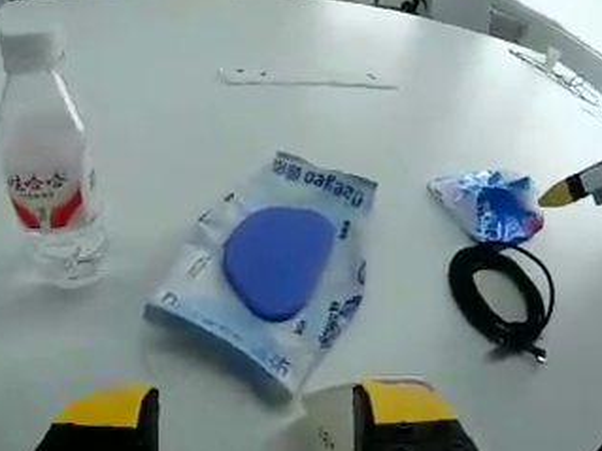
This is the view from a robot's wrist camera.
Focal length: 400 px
<question>Estimate how far from the lens pixel (248, 83) is. [m]</question>
<answer>~0.512 meters.</answer>
<question>Find the distance between pixel (144, 363) and the camera. [m]</question>
<answer>~0.218 meters.</answer>
<question>From the camera, how far is pixel (433, 342)? [m]</question>
<answer>~0.279 meters.</answer>
<question>What's the depth of pixel (319, 57) in this frame? [m]</question>
<answer>~0.646 meters.</answer>
<question>Find the depth of pixel (406, 66). [m]</question>
<answer>~0.731 meters.</answer>
<question>In this photo, does pixel (223, 87) lie less than 0.7 meters from the point the shot was taken from? Answer yes or no.</question>
<answer>Yes.</answer>
